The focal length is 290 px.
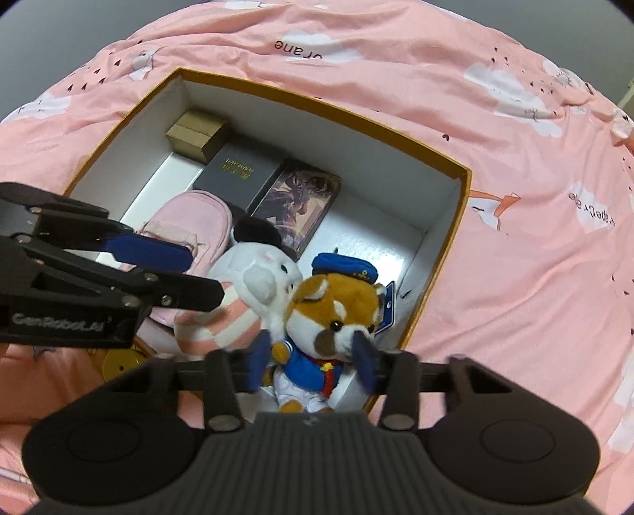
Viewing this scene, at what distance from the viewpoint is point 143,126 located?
0.24m

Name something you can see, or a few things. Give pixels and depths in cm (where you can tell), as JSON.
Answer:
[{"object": "brown dog plush", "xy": [333, 312], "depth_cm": 19.6}, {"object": "orange-rimmed box", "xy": [467, 199]}, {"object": "white plush", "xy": [253, 278], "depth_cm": 19.7}]

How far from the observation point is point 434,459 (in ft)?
0.15

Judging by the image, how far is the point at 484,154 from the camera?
1.141 ft

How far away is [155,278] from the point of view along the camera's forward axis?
0.12 meters

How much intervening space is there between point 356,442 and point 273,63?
0.50 m

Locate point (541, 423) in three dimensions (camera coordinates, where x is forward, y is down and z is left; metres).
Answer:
(0.045, 0.036, -0.052)

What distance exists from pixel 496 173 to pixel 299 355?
0.35 metres

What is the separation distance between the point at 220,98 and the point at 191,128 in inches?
1.87

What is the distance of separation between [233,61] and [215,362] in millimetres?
477

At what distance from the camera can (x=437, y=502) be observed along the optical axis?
0.111ft

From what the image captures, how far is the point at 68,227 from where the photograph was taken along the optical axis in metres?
0.12

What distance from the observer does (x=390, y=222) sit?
295 mm

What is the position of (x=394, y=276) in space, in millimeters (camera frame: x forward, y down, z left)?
(279, 9, -78)

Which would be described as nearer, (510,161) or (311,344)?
(311,344)

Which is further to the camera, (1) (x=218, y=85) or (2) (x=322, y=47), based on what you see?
(2) (x=322, y=47)

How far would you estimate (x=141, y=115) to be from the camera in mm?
235

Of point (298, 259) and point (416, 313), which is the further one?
point (298, 259)
